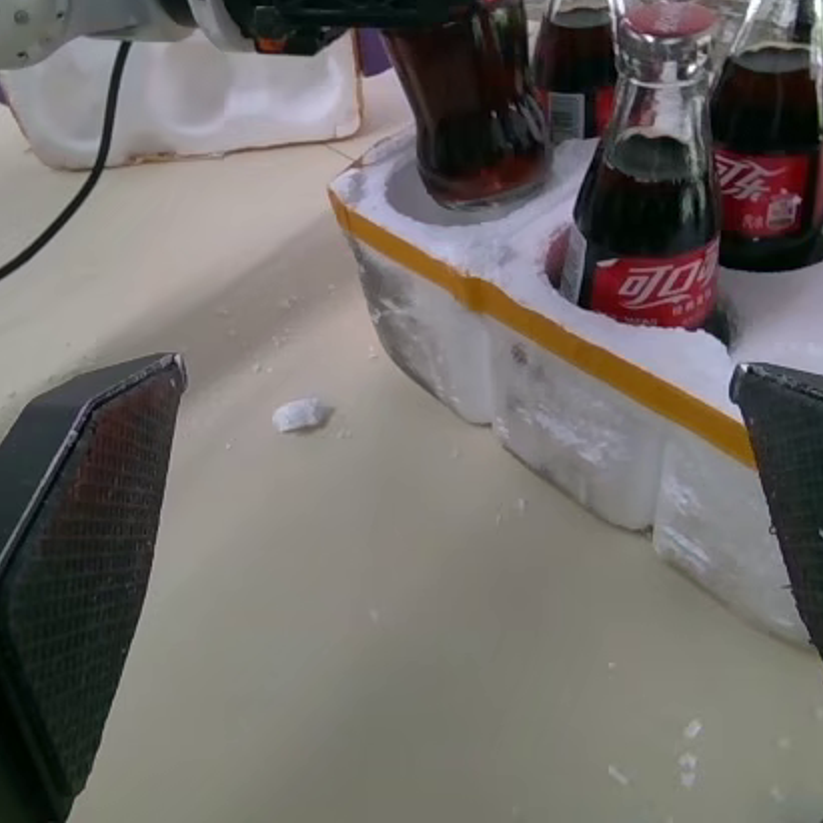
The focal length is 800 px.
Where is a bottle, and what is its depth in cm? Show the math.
Position in the image: (465, 67)
Edges: (387, 40), (525, 17)
Apparent span = √((525 - 387)² + (40 - 17)²) = 140 px
Physical span ≈ 5.3 cm
Distance from the camera = focal length · physical span / apparent span = 800 · 5.3 / 140 = 30.3 cm
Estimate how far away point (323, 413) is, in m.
0.384
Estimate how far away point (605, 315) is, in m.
0.261
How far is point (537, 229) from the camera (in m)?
0.301
